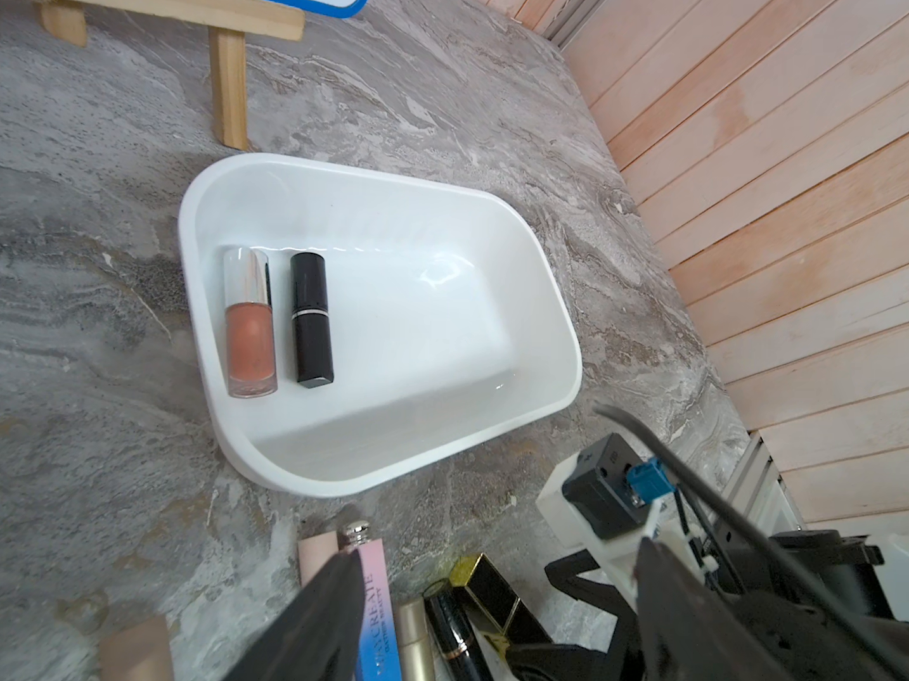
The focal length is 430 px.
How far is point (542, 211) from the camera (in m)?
0.49
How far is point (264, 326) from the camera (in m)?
0.22
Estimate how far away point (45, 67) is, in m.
0.22
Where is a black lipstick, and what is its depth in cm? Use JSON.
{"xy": [309, 322], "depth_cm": 24.0}
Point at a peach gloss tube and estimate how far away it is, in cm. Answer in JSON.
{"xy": [249, 327], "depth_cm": 21.6}
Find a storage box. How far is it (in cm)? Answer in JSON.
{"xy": [427, 327], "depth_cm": 31.8}
